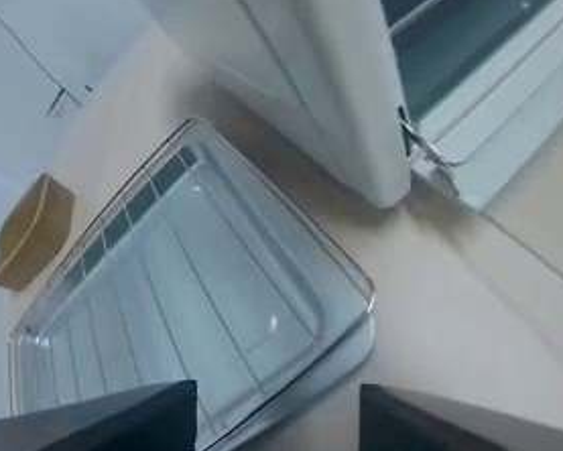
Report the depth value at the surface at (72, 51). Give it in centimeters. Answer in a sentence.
The camera is separated from the surface at (72, 51) by 118.8 centimeters.
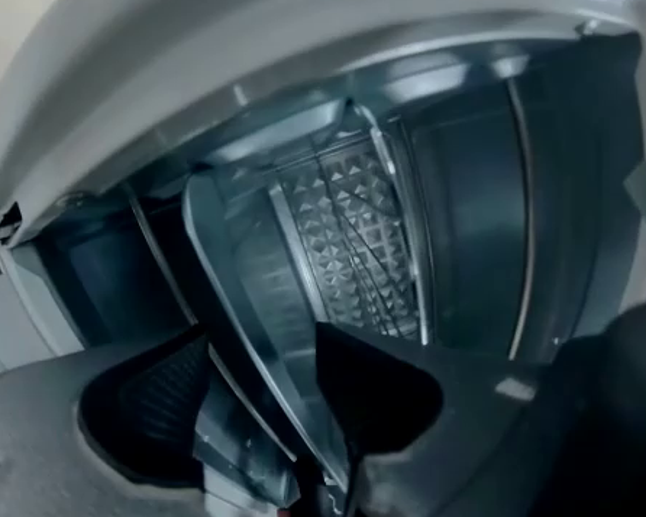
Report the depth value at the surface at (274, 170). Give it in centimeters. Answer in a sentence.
The camera is separated from the surface at (274, 170) by 24.4 centimeters.
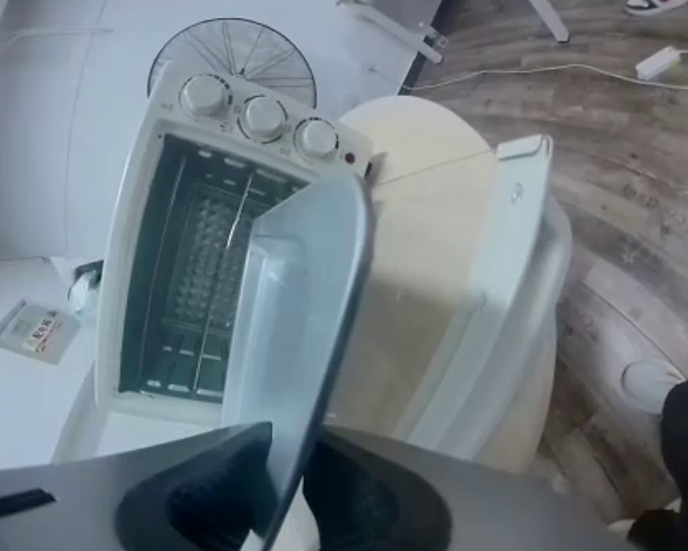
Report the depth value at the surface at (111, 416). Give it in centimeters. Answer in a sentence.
The camera is separated from the surface at (111, 416) by 85.5 centimeters.
